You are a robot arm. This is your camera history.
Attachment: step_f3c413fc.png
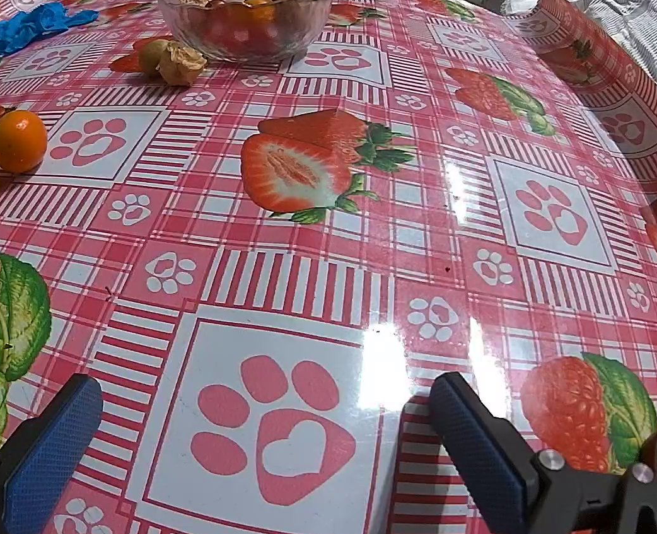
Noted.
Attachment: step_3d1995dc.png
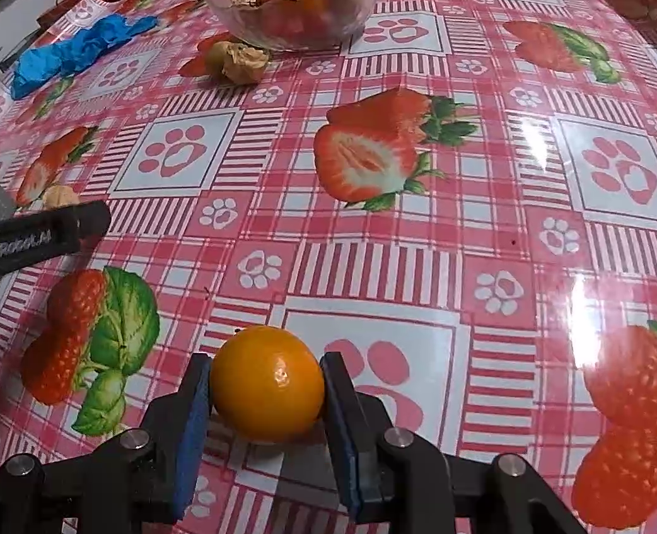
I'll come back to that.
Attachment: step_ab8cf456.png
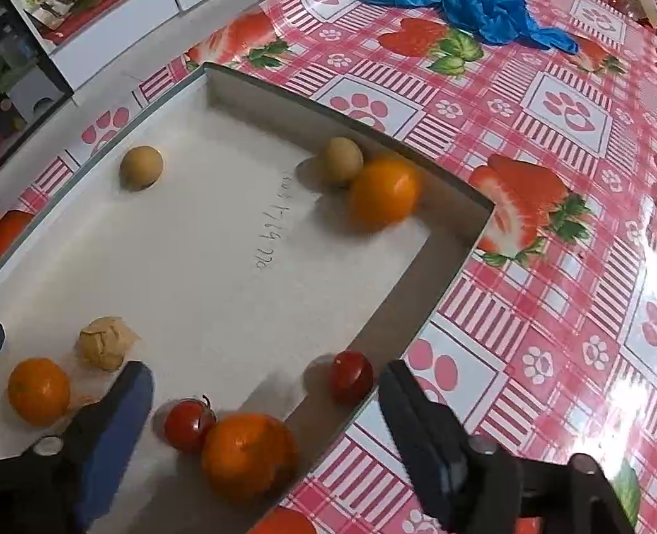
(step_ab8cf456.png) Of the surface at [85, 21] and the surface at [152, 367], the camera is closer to the surface at [152, 367].
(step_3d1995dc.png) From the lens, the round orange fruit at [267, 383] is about 0.09 m away.
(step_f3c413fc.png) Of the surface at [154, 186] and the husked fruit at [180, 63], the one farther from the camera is the husked fruit at [180, 63].
